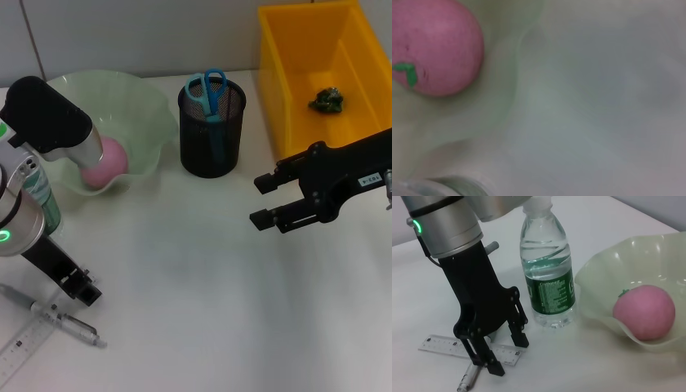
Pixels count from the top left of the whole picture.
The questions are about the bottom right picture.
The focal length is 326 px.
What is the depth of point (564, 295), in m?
0.399
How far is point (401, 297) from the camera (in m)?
0.576
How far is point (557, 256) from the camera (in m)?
0.374
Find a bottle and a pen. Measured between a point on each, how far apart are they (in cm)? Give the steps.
Bottle: at (548, 276), depth ≈ 38.1 cm
Pen: at (466, 384), depth ≈ 37.5 cm
Offset across the image ≈ 15.6 cm
Depth offset = 38.1 − 37.5 = 0.6 cm
Total distance = √(offset across the image² + depth offset²) = √(15.6² + 0.6²) = 15.6 cm
